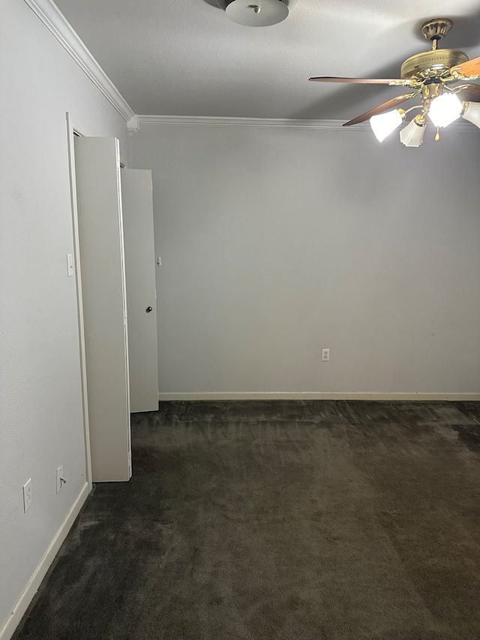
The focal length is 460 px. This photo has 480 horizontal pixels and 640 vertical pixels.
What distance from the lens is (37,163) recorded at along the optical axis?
1.99 metres

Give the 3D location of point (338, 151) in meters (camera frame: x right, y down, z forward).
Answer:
(0.86, -1.48, 4.04)

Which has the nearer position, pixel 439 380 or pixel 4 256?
pixel 4 256

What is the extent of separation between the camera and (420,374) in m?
4.33

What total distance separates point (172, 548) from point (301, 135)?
3.36 meters

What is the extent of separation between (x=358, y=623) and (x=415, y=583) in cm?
38

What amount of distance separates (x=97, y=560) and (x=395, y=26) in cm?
292

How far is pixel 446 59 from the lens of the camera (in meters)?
2.13

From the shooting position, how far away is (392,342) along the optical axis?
14.1 ft

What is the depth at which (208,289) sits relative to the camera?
4164 mm

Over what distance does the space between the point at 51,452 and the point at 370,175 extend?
3376mm

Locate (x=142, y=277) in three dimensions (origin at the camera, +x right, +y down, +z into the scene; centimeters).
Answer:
(-81, -35, 380)

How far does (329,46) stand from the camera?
2.46 meters

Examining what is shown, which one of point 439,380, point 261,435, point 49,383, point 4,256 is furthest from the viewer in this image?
point 439,380

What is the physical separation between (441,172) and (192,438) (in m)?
3.13

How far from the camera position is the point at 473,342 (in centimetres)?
430

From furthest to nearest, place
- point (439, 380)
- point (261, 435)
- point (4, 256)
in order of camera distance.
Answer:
point (439, 380) > point (261, 435) > point (4, 256)

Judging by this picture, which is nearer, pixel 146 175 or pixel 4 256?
pixel 4 256

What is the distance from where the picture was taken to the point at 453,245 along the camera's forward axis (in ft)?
13.7

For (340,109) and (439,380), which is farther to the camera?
(439,380)

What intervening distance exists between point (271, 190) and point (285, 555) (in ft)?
9.59

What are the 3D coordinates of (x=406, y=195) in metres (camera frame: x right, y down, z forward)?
(1.49, -1.11, 4.10)

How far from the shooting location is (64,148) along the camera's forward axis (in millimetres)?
2332
